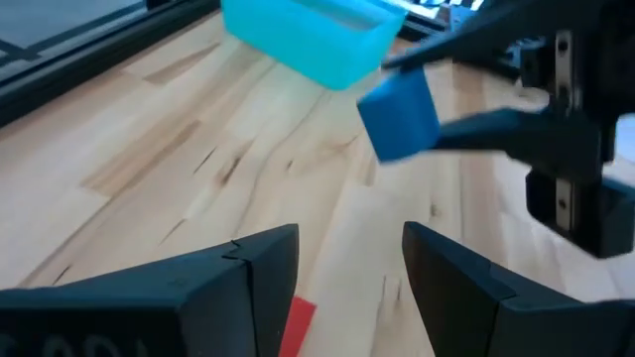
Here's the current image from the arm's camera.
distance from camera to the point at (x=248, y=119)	27.7cm
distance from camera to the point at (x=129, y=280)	5.3cm
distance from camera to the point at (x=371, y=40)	30.8cm
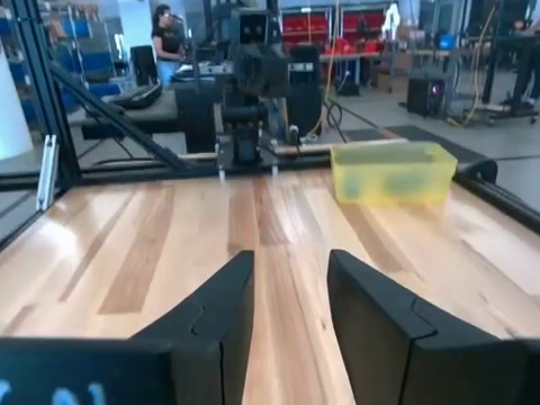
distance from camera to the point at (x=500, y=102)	417.2cm
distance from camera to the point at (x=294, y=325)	35.1cm
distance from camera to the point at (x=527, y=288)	39.2cm
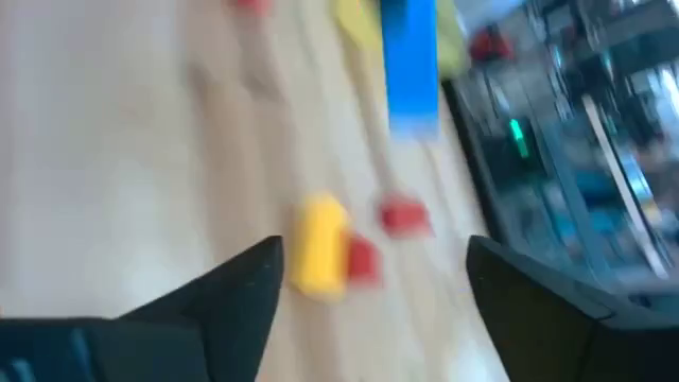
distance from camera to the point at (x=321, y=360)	23.6cm
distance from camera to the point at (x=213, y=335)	6.4cm
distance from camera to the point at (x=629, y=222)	244.0cm
